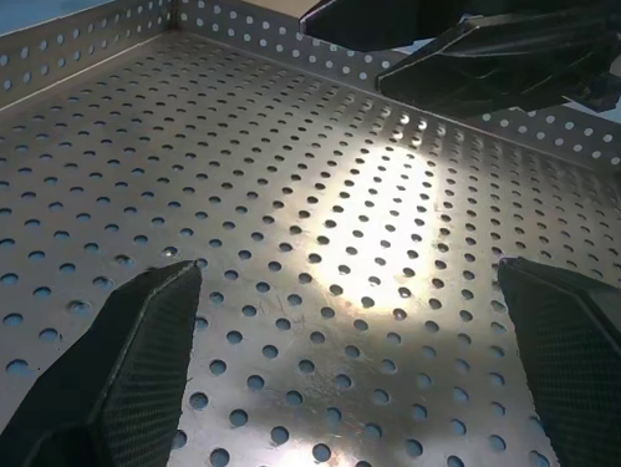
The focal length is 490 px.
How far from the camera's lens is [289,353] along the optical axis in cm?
19.4

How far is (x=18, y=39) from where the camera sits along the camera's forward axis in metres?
0.274

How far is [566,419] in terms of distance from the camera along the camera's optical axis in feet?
0.257

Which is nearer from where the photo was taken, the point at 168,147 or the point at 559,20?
the point at 559,20

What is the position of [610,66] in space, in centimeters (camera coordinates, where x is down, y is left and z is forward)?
(-5.6, -10.0, 16.3)

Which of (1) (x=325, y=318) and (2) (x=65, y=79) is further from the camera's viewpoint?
(2) (x=65, y=79)

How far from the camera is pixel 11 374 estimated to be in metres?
0.165

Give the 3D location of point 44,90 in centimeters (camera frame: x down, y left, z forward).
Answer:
(-9.1, 17.0, 30.4)

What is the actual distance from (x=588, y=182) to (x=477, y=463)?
265mm

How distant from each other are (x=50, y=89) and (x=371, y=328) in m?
0.254

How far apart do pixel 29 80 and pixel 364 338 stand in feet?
0.836

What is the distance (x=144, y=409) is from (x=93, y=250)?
164 mm

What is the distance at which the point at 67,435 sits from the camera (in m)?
0.056

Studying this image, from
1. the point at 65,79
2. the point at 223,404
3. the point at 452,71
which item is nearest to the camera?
the point at 452,71

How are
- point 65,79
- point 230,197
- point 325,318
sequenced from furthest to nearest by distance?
point 65,79, point 230,197, point 325,318

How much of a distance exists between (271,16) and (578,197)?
0.273 meters

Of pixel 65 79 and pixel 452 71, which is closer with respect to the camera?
pixel 452 71

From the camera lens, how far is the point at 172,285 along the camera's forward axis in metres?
0.086

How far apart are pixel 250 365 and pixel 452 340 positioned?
0.091 meters

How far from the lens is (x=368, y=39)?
0.199 meters

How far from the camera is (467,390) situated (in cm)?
19.7

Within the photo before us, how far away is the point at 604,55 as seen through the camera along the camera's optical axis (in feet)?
0.521

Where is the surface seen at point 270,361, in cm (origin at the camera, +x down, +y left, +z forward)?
(5.0, 1.6, 18.9)
